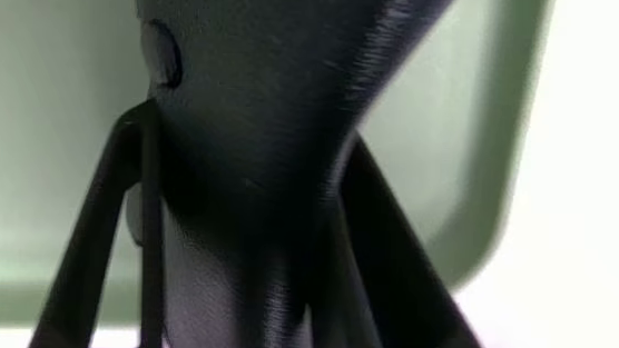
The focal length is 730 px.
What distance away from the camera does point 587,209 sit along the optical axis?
7.97 inches

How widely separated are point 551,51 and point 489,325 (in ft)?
0.283

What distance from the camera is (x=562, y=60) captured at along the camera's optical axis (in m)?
0.177

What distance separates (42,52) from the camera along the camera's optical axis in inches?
6.23

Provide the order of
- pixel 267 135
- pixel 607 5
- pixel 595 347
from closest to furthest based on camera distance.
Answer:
pixel 267 135 → pixel 607 5 → pixel 595 347

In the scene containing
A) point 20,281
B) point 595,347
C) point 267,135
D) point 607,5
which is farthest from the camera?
point 595,347

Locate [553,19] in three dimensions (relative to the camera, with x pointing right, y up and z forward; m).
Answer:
(0.051, 0.034, 0.169)

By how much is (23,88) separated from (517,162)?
0.118 meters

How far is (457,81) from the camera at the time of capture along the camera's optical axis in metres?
0.175

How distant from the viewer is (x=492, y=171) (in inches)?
7.36

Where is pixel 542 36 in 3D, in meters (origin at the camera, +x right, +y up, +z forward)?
(0.048, 0.029, 0.164)

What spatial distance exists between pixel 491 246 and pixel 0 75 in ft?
0.416

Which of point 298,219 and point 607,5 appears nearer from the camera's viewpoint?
point 298,219

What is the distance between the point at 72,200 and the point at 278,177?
0.326ft

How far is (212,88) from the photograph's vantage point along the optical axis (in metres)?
0.106

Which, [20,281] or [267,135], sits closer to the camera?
[267,135]

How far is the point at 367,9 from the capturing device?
0.270ft

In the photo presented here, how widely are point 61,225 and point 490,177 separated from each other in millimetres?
110

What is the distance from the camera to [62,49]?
158mm

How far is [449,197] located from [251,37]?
0.361ft

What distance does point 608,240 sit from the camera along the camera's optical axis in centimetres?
20.9

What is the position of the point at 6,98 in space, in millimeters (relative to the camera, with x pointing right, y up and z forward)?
(-72, 18, 163)

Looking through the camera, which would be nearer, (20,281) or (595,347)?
(20,281)
